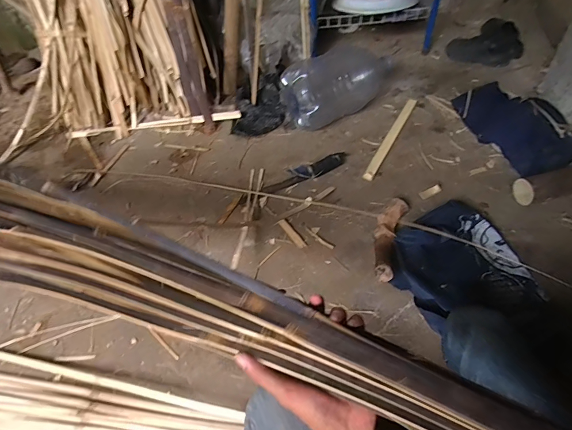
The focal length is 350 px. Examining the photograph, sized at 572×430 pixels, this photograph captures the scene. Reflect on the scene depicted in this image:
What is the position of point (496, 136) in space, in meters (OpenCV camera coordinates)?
(0.703, -0.260, 1.176)

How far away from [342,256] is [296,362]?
25.38 inches

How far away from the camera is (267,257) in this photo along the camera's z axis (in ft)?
3.285

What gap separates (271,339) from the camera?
0.382 m

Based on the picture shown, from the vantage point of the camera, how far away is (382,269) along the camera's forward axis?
0.866 metres

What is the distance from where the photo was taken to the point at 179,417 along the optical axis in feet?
2.470

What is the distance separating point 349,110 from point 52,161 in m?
1.187

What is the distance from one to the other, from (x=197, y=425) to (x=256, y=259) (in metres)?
0.429

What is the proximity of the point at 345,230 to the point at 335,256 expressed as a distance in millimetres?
98

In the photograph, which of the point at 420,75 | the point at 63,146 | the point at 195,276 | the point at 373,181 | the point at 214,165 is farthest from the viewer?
the point at 420,75

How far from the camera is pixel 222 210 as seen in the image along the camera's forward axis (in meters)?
1.145

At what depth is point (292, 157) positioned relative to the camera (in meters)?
1.275

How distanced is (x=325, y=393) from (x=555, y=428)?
8.55 inches

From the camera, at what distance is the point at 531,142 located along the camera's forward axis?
1116 mm

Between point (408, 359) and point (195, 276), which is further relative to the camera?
point (195, 276)

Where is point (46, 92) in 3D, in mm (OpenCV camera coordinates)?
(-929, -475, 1368)

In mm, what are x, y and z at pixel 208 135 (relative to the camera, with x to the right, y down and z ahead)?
(-309, -319, 1408)

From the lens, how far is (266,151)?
1.304m

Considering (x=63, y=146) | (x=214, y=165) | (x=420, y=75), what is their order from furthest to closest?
(x=420, y=75) > (x=63, y=146) > (x=214, y=165)

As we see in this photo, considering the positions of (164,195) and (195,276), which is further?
(164,195)

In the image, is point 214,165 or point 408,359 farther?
point 214,165

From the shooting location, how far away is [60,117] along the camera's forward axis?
4.674 ft

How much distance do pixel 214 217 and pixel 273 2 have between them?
925mm
